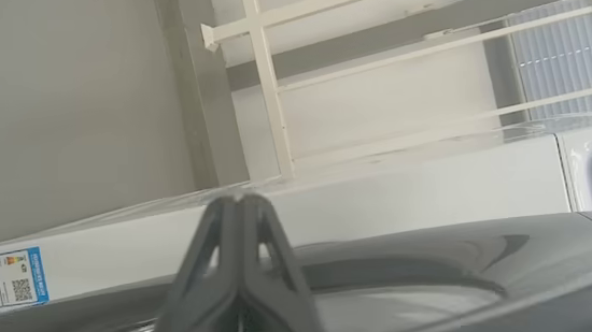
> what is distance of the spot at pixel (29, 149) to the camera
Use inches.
About 29.3 inches.
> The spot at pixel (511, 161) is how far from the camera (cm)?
Estimated at 46.1 centimetres.
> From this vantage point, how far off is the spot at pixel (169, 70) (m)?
Somewhere near 1.190 metres.
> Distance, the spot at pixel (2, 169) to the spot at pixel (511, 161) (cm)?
62.7 centimetres
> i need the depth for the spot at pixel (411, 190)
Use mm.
469 millimetres from the camera.
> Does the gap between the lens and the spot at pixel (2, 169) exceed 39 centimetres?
yes
